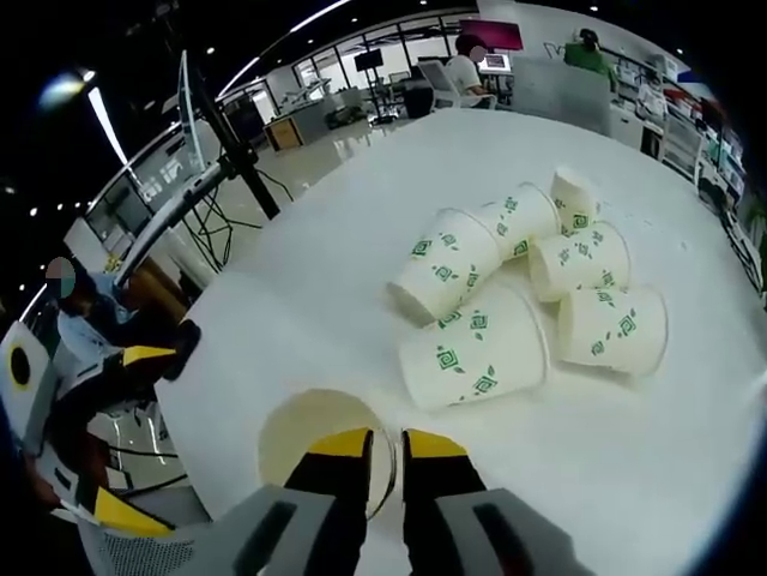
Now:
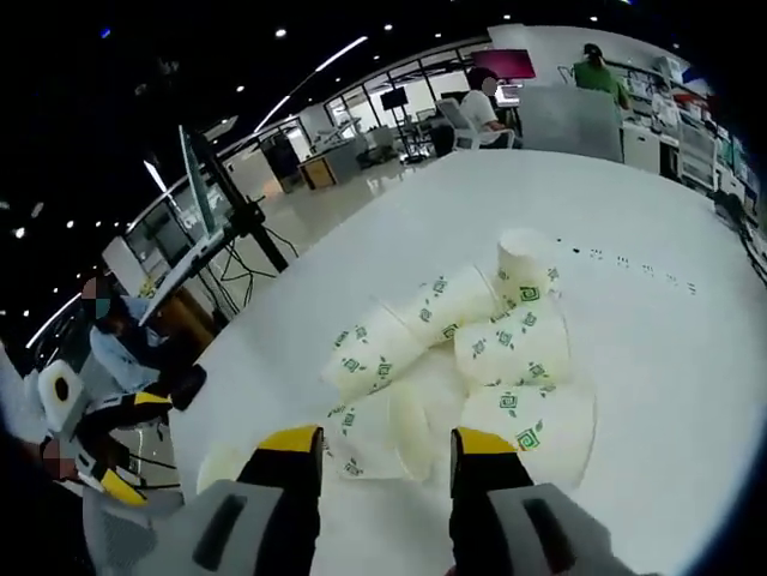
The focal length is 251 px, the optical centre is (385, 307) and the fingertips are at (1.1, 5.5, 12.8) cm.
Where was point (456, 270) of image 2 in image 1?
[521, 192]
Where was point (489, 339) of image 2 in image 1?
[570, 249]
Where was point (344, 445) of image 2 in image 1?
[479, 355]
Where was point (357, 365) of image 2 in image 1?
[450, 273]
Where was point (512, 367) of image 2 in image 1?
[590, 274]
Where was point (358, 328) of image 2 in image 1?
[445, 235]
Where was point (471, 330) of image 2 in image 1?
[551, 242]
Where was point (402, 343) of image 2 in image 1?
[488, 253]
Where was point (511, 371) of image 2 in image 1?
[589, 278]
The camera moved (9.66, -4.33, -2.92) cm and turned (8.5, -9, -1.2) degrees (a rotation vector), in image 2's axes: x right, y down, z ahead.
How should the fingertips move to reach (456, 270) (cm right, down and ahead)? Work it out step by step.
Match in image 1: (521, 192)
Lens distortion: too large to triangulate
Depth ≈ 21.4 cm
Right of the camera ≈ 6.3 cm
Down from the camera ≈ -3.2 cm
Offset = (right, down, depth) - fingertips = (6.3, -3.2, 21.4) - (1.1, 5.5, 12.8) = (5.2, -8.7, 8.6) cm
Is that point where the fingertips would close? no
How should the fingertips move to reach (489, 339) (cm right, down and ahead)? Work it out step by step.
Match in image 1: (570, 249)
Lens distortion: too large to triangulate
Depth ≈ 16.4 cm
Right of the camera ≈ 7.3 cm
Down from the camera ≈ 2.2 cm
Offset = (right, down, depth) - fingertips = (7.3, 2.2, 16.4) - (1.1, 5.5, 12.8) = (6.2, -3.3, 3.6) cm
Is that point where the fingertips would close? no
